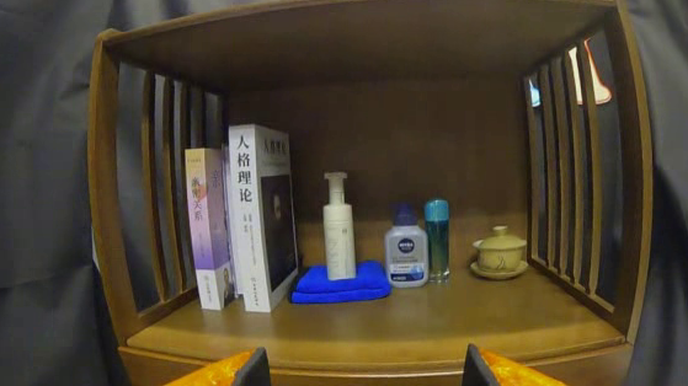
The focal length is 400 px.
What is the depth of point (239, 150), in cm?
47.7
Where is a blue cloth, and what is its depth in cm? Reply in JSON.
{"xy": [315, 291], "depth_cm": 52.2}
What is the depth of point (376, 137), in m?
0.683
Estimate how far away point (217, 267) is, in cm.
49.0
